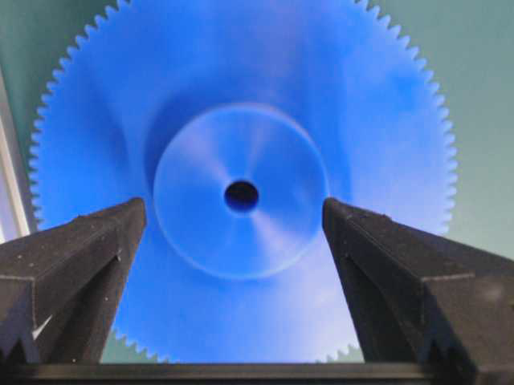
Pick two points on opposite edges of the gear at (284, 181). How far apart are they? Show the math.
True span ≈ 14.4 cm
Endpoints: (34, 181), (454, 181)
Span in the image = 454 − 34 = 420 px
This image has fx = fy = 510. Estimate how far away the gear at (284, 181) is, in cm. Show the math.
Distance = focal length × true span / span in the image = 510 × 14.4 / 420 = 17.5 cm
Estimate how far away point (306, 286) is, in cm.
18.2
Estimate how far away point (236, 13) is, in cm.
15.9
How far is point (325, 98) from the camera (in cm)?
16.6
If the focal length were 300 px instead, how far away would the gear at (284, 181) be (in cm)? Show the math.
Distance = focal length × true span / span in the image = 300 × 14.4 / 420 = 10.3 cm
